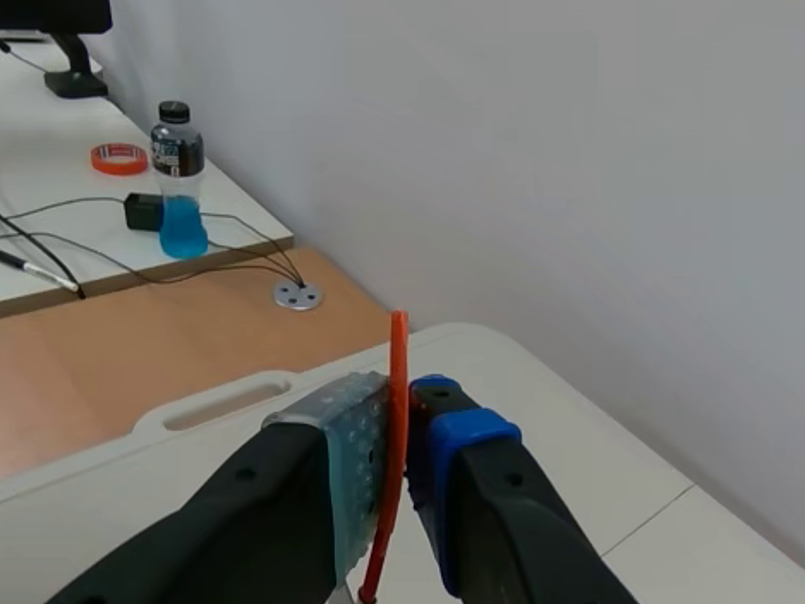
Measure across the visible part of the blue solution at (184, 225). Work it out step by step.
True span ~ 9.1 cm
Endpoints: (184, 196), (184, 258)
Span in the image = 258 - 196 = 62 px
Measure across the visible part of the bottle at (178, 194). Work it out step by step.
True span ~ 22.4 cm
Endpoints: (175, 101), (181, 257)
Span in the image = sqrt((181 - 175)**2 + (257 - 101)**2) = 156 px
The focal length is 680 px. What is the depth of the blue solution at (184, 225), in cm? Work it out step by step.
Depth = focal length * true span / span in the image = 680 * 9.1 / 62 = 99.8 cm
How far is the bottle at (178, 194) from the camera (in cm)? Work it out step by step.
Depth = focal length * true span / span in the image = 680 * 22.4 / 156 = 97.6 cm
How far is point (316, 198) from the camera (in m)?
1.06
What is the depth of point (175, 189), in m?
0.96
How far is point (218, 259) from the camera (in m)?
1.03
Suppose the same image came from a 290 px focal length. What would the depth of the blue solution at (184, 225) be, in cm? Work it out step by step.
Depth = focal length * true span / span in the image = 290 * 9.1 / 62 = 42.6 cm
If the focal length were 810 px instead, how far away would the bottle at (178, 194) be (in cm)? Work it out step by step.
Depth = focal length * true span / span in the image = 810 * 22.4 / 156 = 116.3 cm
